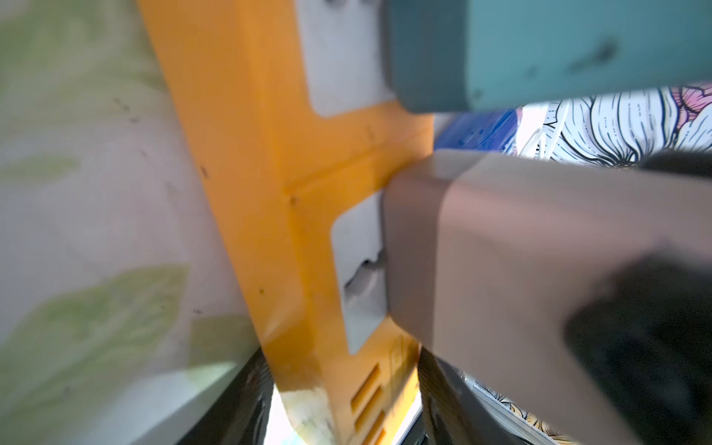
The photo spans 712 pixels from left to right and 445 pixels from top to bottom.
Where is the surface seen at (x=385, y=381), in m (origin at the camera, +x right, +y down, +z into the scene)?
(0.012, 0.051, 0.082)

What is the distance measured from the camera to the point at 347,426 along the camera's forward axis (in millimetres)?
75

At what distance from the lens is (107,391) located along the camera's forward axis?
0.198 feet

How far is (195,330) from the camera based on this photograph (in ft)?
0.237

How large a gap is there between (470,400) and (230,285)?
74 millimetres

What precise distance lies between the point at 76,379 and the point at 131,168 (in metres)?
0.046

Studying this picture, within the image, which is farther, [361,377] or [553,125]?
[553,125]

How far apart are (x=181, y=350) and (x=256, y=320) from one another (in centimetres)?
2.3

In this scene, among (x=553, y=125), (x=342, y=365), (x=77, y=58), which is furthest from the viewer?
(x=553, y=125)

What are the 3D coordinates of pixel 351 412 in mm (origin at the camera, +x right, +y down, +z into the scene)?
(1, 55, 74)

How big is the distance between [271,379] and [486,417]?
0.232ft

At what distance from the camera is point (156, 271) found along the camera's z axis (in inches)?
2.42

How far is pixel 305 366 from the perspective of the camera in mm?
64

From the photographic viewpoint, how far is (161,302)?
2.51 inches

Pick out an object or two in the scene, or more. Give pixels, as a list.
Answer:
- strip [269, 154]

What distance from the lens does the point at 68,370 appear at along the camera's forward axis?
54mm

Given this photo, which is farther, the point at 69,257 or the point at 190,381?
the point at 190,381

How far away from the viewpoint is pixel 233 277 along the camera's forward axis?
7.7 centimetres
